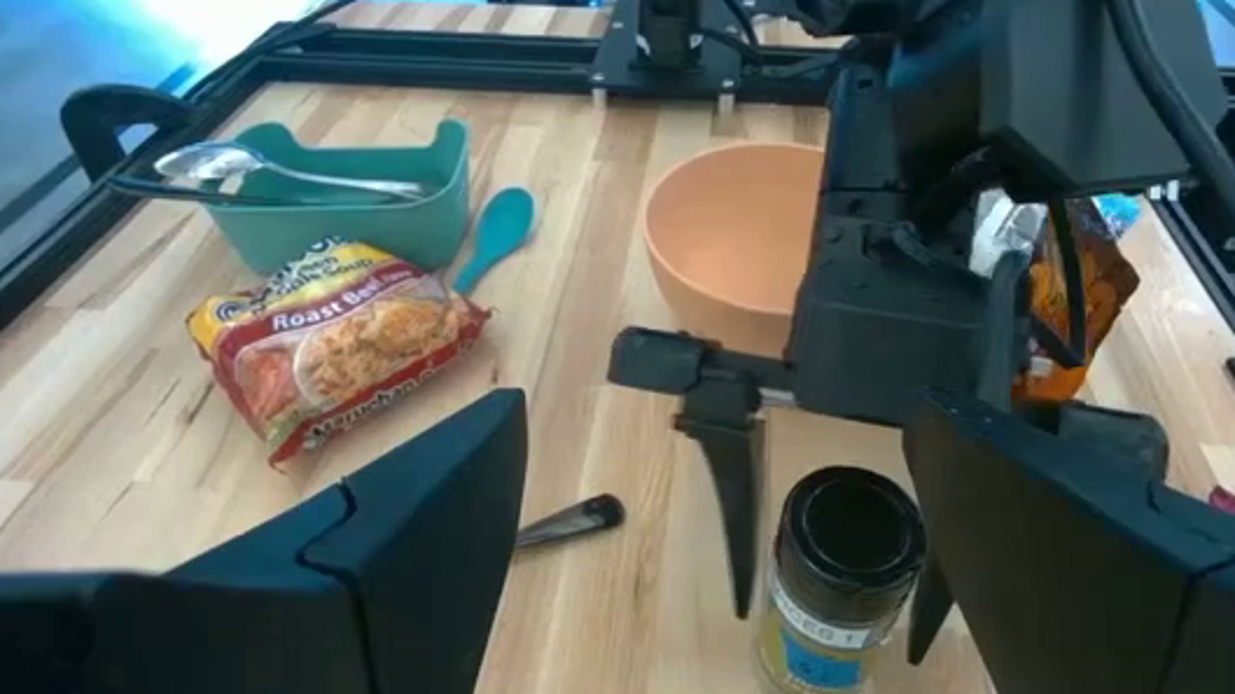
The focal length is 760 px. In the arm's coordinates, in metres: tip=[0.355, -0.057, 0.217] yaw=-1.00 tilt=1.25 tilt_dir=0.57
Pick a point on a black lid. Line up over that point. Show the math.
Black lid: at (843, 529)
Where the gripper would land: below the image
Offset right in the image: about 0.045 m
Offset up in the image: about 0.061 m
Image right, in the arm's axes = (cos(yaw), sin(yaw)) = (cos(-1.00), sin(-1.00)) = (0.540, -0.841)
Image up, in the arm's axes = (-sin(yaw), cos(yaw)) = (0.841, 0.540)
Move = offset right * image right + offset up * image up = 0.045 * (0.540, -0.841) + 0.061 * (0.841, 0.540) = (0.076, -0.005) m
New position = tip + move = (0.355, -0.057) + (0.076, -0.005) = (0.431, -0.062) m
Length of the move = sqrt(0.076^2 + (-0.005)^2) = 0.076 m
Lined up before the move (within 0.02 m)? 0.076 >= 0.02, so no
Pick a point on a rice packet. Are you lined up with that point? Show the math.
Rice packet: at (342, 339)
Where the gripper would land: below the image
Offset right in the image: about -0.169 m
Offset up in the image: about 0.203 m
Image right, in the arm's axes = (cos(yaw), sin(yaw)) = (cos(-1.00), sin(-1.00)) = (0.540, -0.841)
Image up, in the arm's axes = (-sin(yaw), cos(yaw)) = (0.841, 0.540)
Move = offset right * image right + offset up * image up = -0.169 * (0.540, -0.841) + 0.203 * (0.841, 0.540) = (0.079, 0.252) m
New position = tip + move = (0.355, -0.057) + (0.079, 0.252) = (0.434, 0.195) m
Length of the move = sqrt(0.079^2 + 0.252^2) = 0.264 m
Lined up (within 0.02 m)? 0.264 >= 0.02, so no
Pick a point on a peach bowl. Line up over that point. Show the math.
Peach bowl: at (731, 239)
Where the gripper would land: below the image
Offset right in the image: about 0.032 m
Offset up in the image: about 0.303 m
Image right, in the arm's axes = (cos(yaw), sin(yaw)) = (cos(-1.00), sin(-1.00)) = (0.540, -0.841)
Image up, in the arm's axes = (-sin(yaw), cos(yaw)) = (0.841, 0.540)
Move = offset right * image right + offset up * image up = 0.032 * (0.540, -0.841) + 0.303 * (0.841, 0.540) = (0.272, 0.137) m
New position = tip + move = (0.355, -0.057) + (0.272, 0.137) = (0.627, 0.080) m
Length of the move = sqrt(0.272^2 + 0.137^2) = 0.305 m
Lined up before the move (within 0.02 m)? 0.305 >= 0.02, so no
